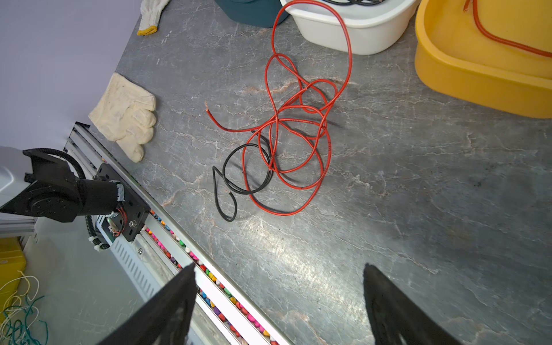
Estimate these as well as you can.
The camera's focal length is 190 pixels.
[request] To drag the white bin at (376, 24) toward the centre of the photo, which way should it be pulled, right or left?
[reply] left
[request] After spinning the image half a turn, is the white bin at (376, 24) on the right-hand side?
[reply] no
